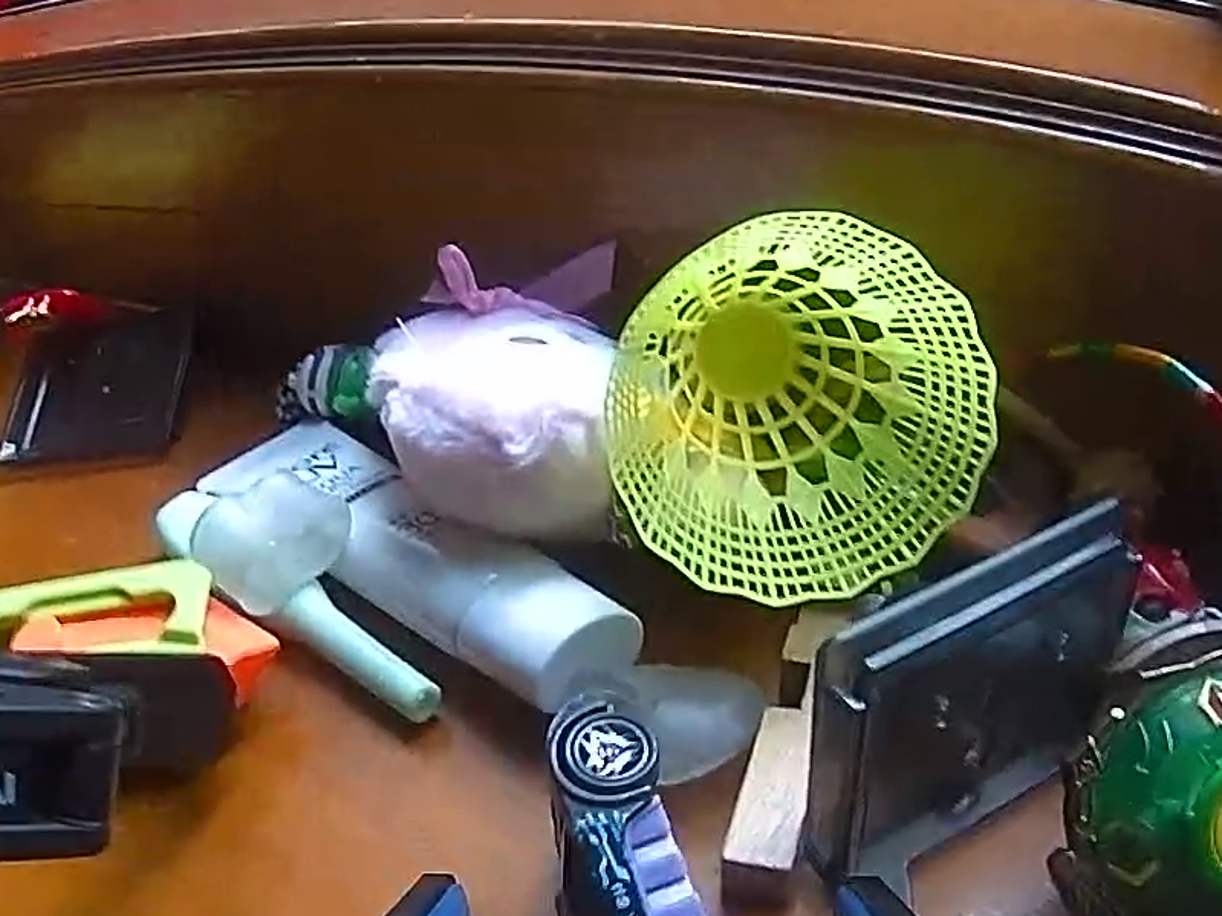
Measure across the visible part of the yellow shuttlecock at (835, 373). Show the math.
True size ≈ 6.3 cm
Edges: (657, 552), (936, 273)
Size in pixels = √((936 - 657)² + (552 - 273)²) = 395 px
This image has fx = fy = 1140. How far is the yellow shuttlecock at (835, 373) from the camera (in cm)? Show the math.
Distance from the camera = focal length · true size / size in pixels = 1140 · 6.3 / 395 = 18.2 cm
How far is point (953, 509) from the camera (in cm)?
18.3
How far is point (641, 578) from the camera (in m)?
0.224
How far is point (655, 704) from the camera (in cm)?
19.4
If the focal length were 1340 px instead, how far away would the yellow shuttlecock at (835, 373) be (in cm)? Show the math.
Distance from the camera = focal length · true size / size in pixels = 1340 · 6.3 / 395 = 21.4 cm
